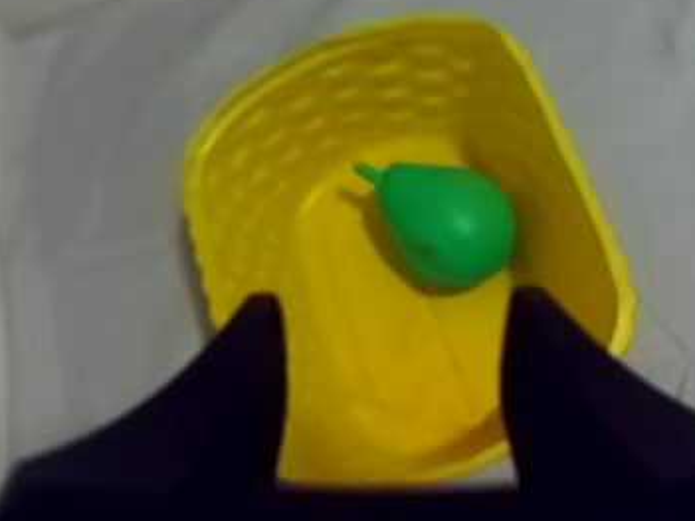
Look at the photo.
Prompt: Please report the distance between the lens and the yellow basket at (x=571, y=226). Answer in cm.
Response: 36.9

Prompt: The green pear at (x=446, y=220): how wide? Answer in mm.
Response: 76

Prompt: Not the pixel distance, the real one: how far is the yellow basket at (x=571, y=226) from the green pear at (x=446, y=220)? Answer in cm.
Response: 8.2

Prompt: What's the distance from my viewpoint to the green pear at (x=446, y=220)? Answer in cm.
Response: 42.8

